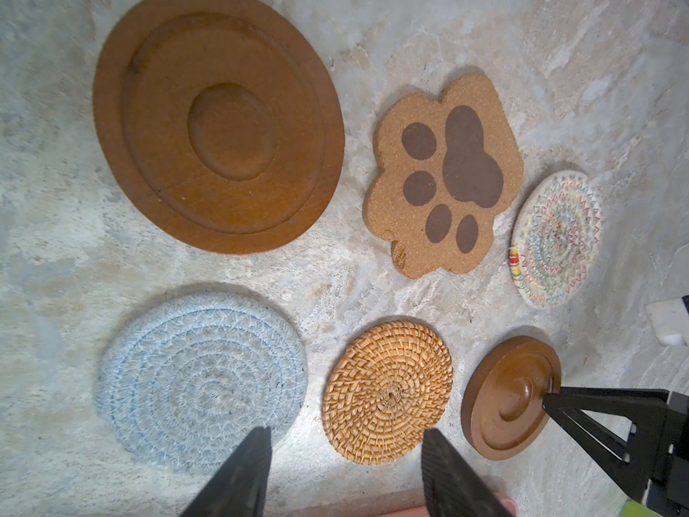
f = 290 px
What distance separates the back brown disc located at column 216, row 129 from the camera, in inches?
approx. 5.6 inches
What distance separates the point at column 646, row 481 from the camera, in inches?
approx. 8.1 inches
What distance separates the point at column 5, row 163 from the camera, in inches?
approx. 4.9 inches
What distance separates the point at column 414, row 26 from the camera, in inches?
approx. 6.9 inches
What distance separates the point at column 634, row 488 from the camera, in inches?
approx. 8.2 inches
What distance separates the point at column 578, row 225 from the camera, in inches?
approx. 9.8 inches
